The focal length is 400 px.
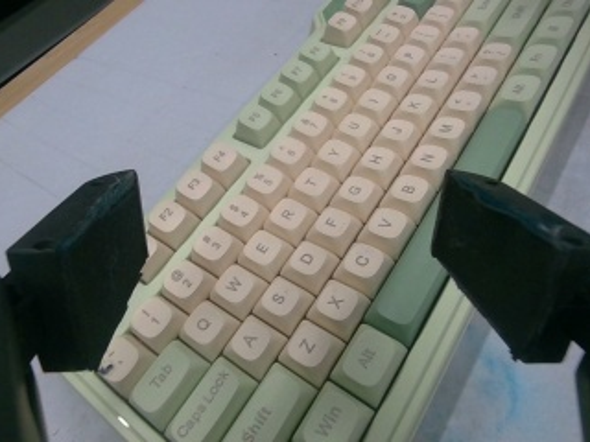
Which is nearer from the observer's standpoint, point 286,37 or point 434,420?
point 434,420

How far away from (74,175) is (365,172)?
20.2 centimetres

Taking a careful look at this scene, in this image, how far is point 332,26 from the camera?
231 mm

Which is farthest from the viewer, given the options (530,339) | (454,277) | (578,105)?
(578,105)

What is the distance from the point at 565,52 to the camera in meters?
0.21

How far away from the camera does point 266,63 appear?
0.961ft

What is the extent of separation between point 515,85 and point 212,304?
167 mm

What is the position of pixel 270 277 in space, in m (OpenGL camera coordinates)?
(-0.010, -0.022, -0.160)

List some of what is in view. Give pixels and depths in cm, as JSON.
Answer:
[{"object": "letter keys", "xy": [284, 267], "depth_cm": 15.9}]

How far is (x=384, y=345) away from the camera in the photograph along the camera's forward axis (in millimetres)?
135

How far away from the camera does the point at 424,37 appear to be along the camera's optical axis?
219 millimetres

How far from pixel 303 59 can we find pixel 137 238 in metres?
0.16

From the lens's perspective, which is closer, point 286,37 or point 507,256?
point 507,256

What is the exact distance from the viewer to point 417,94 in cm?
19.6

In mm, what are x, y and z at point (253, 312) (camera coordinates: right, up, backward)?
(-16, -35, -151)

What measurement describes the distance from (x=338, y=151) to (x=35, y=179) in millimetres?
222

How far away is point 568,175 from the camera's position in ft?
0.62

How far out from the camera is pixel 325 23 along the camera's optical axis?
0.25m
